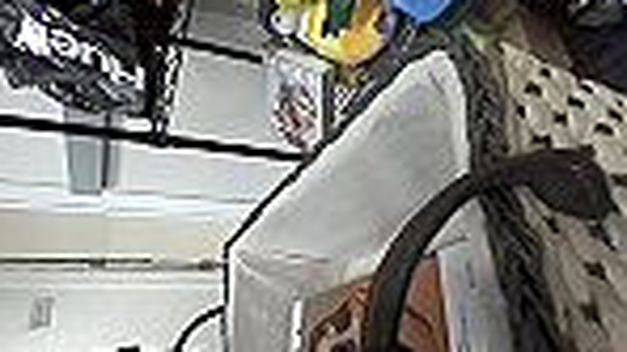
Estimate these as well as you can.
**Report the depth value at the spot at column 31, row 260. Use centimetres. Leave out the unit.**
240.6

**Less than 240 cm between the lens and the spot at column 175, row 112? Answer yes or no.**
yes

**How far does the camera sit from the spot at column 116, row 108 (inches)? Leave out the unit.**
26.9

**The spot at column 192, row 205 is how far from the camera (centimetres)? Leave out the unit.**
174.0

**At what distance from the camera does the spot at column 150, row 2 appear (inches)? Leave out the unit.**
23.0

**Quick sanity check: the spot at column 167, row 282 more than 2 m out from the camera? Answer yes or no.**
yes

